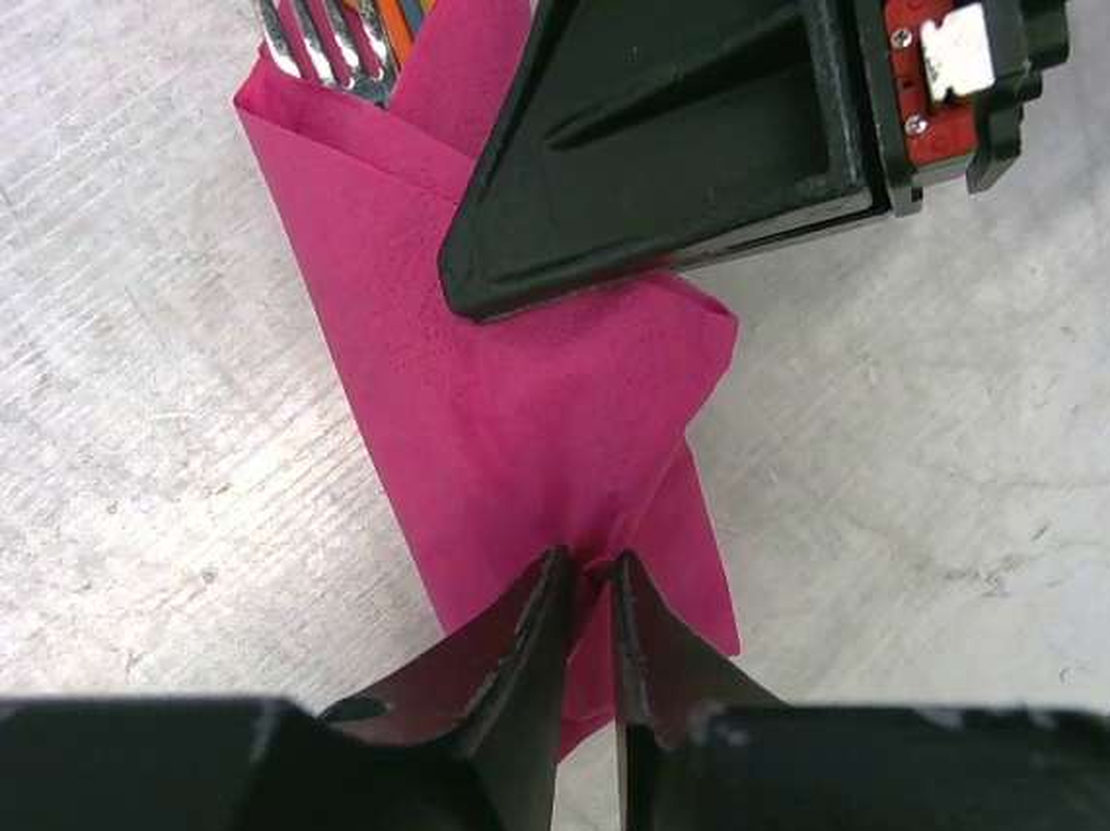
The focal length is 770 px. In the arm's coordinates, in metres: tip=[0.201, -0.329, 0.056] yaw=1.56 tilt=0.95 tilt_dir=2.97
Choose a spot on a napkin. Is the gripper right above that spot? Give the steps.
Napkin: pixel (526, 433)
Spot straight below the gripper: (585, 560)
Error right in the picture ~ -0.012 m
Error up in the picture ~ 0.027 m
Picture right, in the arm's axes = (cos(yaw), sin(yaw)) = (cos(1.56), sin(1.56)) = (0.011, 1.000)
Picture up, in the arm's axes = (-sin(yaw), cos(yaw)) = (-1.000, 0.011)
Move = error right * picture right + error up * picture up = -0.012 * (0.011, 1.000) + 0.027 * (-1.000, 0.011) = (-0.027, -0.012) m
New position = tip + move = (0.201, -0.329) + (-0.027, -0.012) = (0.174, -0.341) m
Length of the move = sqrt((-0.027)**2 + (-0.012)**2) = 0.030 m
Lined up (within 0.02 m)? 0.030 >= 0.02, so no
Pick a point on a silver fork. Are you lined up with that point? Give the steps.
Silver fork: pixel (370, 86)
Spot straight below the gripper: (585, 560)
Error right in the picture ~ -0.048 m
Error up in the picture ~ 0.109 m
Picture right, in the arm's axes = (cos(yaw), sin(yaw)) = (cos(1.56), sin(1.56)) = (0.011, 1.000)
Picture up, in the arm's axes = (-sin(yaw), cos(yaw)) = (-1.000, 0.011)
Move = error right * picture right + error up * picture up = -0.048 * (0.011, 1.000) + 0.109 * (-1.000, 0.011) = (-0.110, -0.047) m
New position = tip + move = (0.201, -0.329) + (-0.110, -0.047) = (0.091, -0.376) m
Length of the move = sqrt((-0.110)**2 + (-0.047)**2) = 0.120 m
Lined up (within 0.02 m)? 0.120 >= 0.02, so no
